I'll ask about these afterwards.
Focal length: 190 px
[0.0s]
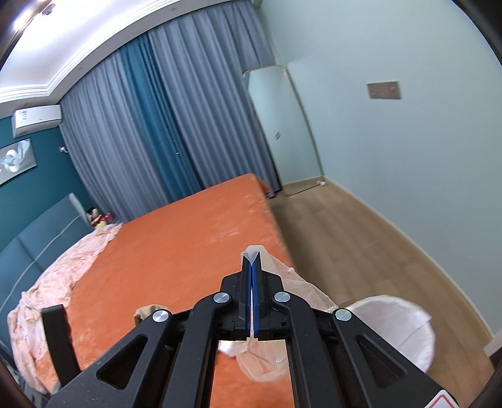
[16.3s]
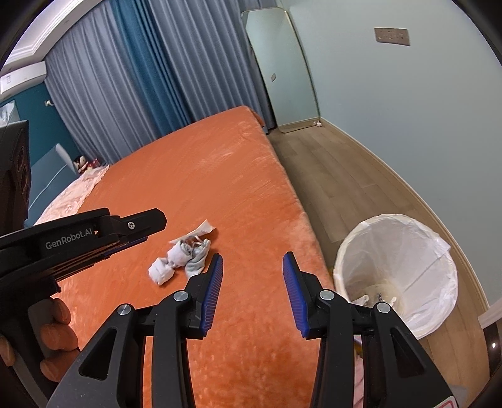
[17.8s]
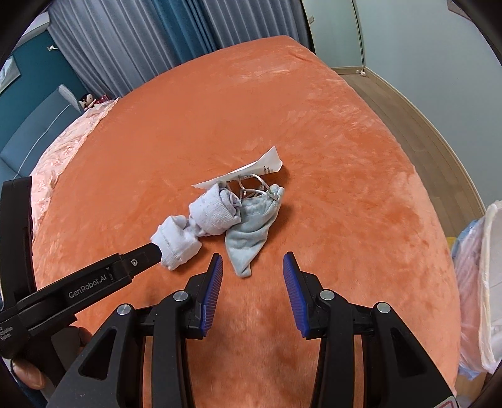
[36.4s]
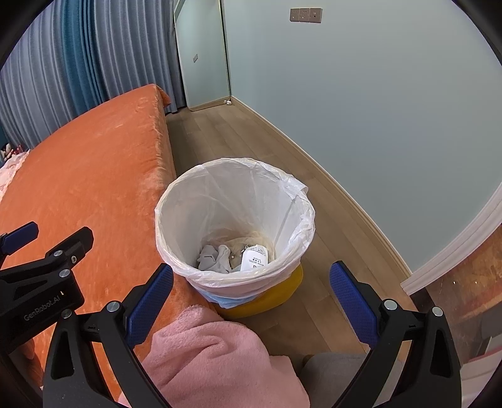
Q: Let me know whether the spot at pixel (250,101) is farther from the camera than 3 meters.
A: No
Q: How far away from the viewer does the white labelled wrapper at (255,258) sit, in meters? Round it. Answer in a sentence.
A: The white labelled wrapper at (255,258) sits about 0.4 meters away.
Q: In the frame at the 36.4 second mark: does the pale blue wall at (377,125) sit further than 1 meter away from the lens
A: No
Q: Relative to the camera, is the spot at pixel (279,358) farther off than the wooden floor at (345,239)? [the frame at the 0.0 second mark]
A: No
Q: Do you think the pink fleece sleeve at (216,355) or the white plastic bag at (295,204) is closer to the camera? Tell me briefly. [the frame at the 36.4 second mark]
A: The pink fleece sleeve, by the look of it.
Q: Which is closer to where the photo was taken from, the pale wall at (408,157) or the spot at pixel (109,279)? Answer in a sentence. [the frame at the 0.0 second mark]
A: The pale wall at (408,157) is in front.
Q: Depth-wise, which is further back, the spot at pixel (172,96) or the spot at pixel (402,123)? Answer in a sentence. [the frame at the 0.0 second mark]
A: The spot at pixel (172,96) is further away.
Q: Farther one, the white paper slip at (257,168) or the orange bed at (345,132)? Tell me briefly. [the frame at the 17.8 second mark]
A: The orange bed, by depth.
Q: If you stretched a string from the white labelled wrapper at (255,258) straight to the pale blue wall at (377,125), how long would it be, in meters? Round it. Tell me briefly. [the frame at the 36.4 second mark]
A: About 0.7 meters.
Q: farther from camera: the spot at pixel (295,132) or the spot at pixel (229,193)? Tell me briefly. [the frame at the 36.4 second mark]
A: The spot at pixel (295,132), by depth.
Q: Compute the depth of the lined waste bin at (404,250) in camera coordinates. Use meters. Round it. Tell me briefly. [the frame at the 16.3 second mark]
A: 0.3 meters, roughly.
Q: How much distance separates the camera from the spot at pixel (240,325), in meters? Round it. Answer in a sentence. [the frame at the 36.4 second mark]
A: That's 0.3 meters.
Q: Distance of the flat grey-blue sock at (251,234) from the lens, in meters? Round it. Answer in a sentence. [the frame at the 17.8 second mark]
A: I'd estimate 0.2 meters.
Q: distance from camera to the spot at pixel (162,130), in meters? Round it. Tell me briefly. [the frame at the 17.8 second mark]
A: Around 0.4 meters.
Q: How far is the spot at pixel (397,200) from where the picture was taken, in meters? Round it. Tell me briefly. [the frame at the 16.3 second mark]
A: About 0.9 meters from the camera.
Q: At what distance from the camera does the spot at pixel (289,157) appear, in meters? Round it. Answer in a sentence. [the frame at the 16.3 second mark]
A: I'd say 1.5 meters.
